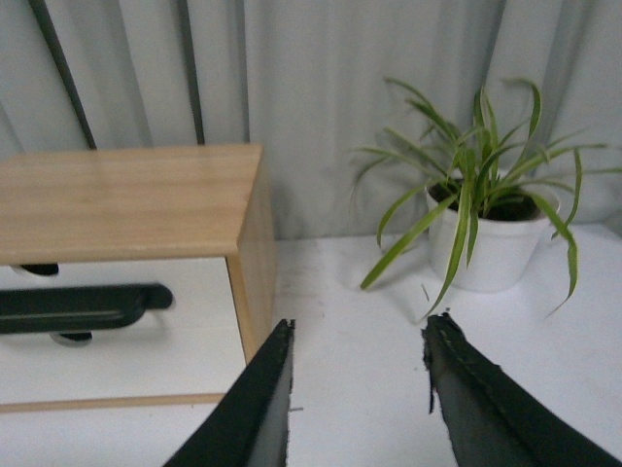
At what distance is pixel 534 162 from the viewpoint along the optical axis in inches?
21.39

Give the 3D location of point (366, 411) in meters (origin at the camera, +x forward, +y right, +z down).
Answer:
(0.416, 0.060, 0.187)

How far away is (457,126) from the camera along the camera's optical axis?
59.0 centimetres

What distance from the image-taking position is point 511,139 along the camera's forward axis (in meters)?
0.578

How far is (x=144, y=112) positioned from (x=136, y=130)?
1.23 inches

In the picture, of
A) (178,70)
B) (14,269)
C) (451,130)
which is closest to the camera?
(14,269)

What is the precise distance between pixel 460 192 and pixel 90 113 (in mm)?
527

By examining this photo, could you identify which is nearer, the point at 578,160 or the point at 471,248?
the point at 471,248

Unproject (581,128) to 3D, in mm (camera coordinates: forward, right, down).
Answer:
(567, 400, -162)

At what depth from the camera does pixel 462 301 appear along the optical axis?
553 mm

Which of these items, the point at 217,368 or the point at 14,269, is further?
the point at 217,368

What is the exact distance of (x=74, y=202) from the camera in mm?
386

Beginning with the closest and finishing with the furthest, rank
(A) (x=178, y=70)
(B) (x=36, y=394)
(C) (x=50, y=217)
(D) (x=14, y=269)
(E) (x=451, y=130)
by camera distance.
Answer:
(D) (x=14, y=269), (C) (x=50, y=217), (B) (x=36, y=394), (A) (x=178, y=70), (E) (x=451, y=130)

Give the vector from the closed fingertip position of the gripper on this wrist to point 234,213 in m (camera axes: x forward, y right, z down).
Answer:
(0.256, -0.079, -0.045)

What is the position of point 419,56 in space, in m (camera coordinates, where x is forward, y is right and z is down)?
(0.527, 0.148, -0.248)

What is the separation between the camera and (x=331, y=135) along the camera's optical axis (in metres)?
0.587

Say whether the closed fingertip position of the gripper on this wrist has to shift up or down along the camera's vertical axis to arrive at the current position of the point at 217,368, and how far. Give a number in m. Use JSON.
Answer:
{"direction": "down", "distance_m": 0.110}

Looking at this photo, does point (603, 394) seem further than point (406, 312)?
No

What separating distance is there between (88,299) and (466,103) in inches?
21.79

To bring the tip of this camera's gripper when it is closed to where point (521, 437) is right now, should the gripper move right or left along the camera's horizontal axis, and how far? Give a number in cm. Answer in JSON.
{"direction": "right", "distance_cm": 2.8}

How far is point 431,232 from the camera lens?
587mm

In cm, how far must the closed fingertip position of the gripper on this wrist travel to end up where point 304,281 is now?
50.8

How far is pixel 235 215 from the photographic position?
13.95 inches

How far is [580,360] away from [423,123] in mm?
376

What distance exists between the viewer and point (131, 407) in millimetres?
423

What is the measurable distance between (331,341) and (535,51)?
1.556 feet

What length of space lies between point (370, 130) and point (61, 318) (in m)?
0.460
